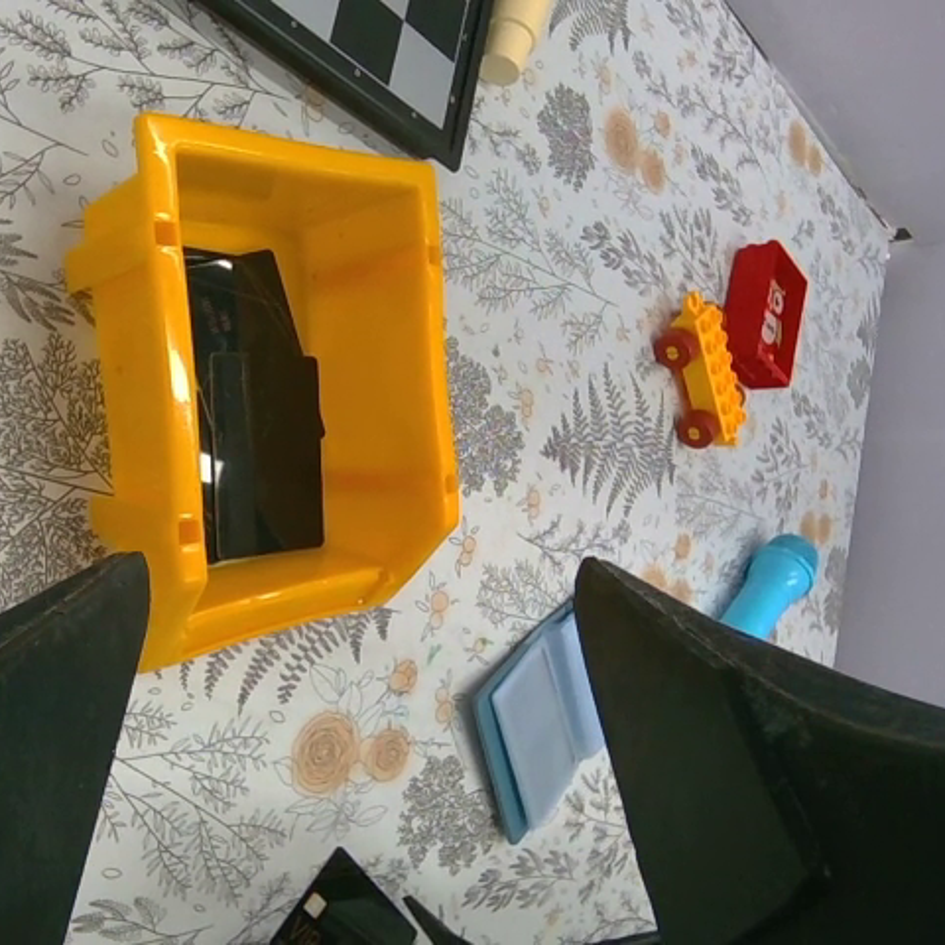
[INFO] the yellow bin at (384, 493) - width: 5.0 in
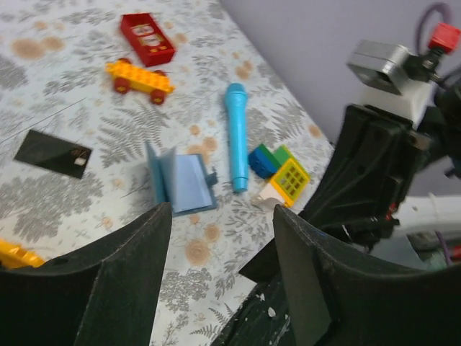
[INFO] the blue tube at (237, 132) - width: 1.4 in
